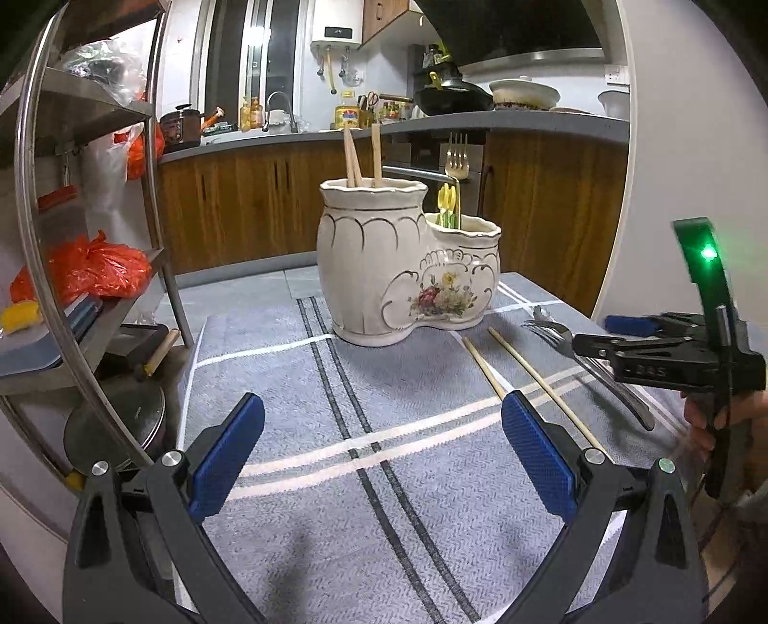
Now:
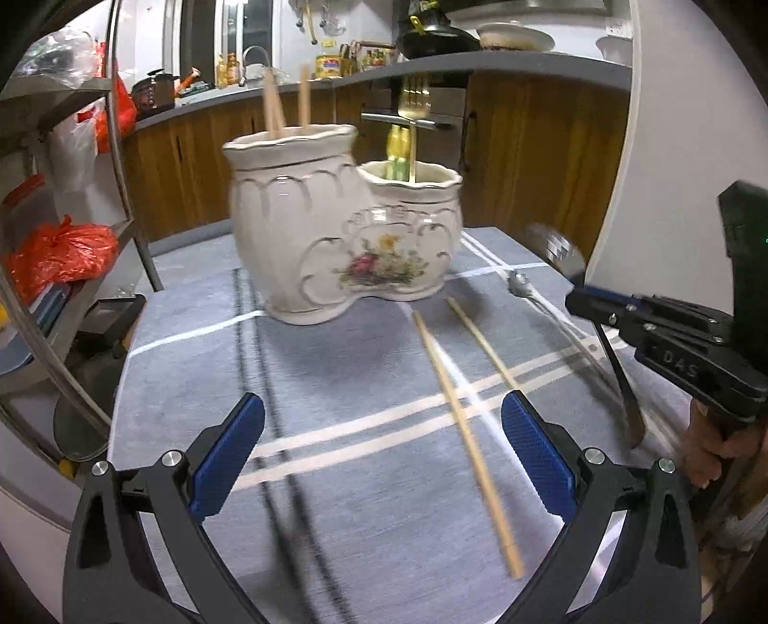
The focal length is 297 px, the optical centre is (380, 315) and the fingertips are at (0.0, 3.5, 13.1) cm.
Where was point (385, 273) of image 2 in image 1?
[443, 305]
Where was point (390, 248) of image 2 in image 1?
[450, 284]
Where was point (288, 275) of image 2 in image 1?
[372, 301]
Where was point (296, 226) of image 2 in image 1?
[384, 260]
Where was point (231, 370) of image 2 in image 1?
[313, 380]
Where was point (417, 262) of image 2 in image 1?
[469, 295]
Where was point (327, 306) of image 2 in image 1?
[395, 330]
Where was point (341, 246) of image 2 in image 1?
[416, 279]
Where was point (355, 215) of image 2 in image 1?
[427, 255]
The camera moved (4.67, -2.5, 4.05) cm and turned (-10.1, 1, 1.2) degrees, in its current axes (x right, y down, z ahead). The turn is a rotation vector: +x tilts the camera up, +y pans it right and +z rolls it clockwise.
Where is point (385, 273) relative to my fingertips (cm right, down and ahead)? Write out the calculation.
In image 1: (443, 305)
Lens distortion: small
With the camera's turn undone = (443, 305) rotated by (10.1, -1, -1.2) degrees = (438, 251)
Parallax in x = 438 - 385 = 53 px
Pixels from centre = 438 - 380 = 58 px
Depth = (focal length * move right - pixels from centre * move ahead) / parallax = (297 * 4.67 - 58 * 4.05) / 53 = (1386.99 - 234.9) / 53 = 1152.09 / 53 = 21.7 cm
Right of the camera = (x - centre x) * depth / focal length = (385 - 380) * 21.7 / 297 = 0.4 cm
Down from the camera = (y - centre y) * depth / focal length = (273 - 315) * 21.7 / 297 = -3.1 cm
From the fingertips = (right, down, depth) - fingertips = (0.4, -3.1, 21.7) - (0.0, 3.5, 13.1) = (0.4, -6.6, 8.6) cm
Between the fingers? no
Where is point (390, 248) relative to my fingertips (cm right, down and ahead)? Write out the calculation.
In image 1: (450, 284)
Lens distortion: small
With the camera's turn undone = (450, 284) rotated by (10.1, -1, -1.2) degrees = (446, 228)
Parallax in x = 446 - 390 = 56 px
Pixels from centre = 446 - 380 = 66 px
Depth = (focal length * move right - pixels from centre * move ahead) / parallax = (297 * 4.67 - 66 * 4.05) / 56 = (1386.99 - 267.3) / 56 = 1119.69 / 56 = 20.0 cm
Right of the camera = (x - centre x) * depth / focal length = (390 - 380) * 20.0 / 297 = 0.7 cm
Down from the camera = (y - centre y) * depth / focal length = (248 - 315) * 20.0 / 297 = -4.5 cm
From the fingertips = (right, down, depth) - fingertips = (0.7, -4.5, 20.0) - (0.0, 3.5, 13.1) = (0.7, -8.0, 6.9) cm
Between the fingers? no
